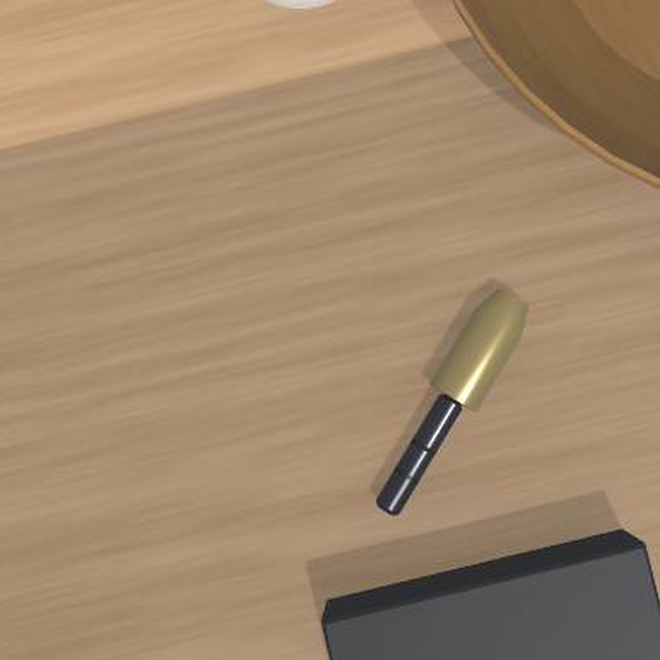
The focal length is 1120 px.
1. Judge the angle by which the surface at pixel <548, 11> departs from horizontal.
Approximately 41 deg
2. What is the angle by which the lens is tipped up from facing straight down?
Approximately 4 deg
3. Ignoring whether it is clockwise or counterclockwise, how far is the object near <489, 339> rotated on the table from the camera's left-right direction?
Approximately 59 deg
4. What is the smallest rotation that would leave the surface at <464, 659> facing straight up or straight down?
Approximately 0 deg
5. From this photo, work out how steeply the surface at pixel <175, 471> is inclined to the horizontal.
Approximately 0 deg
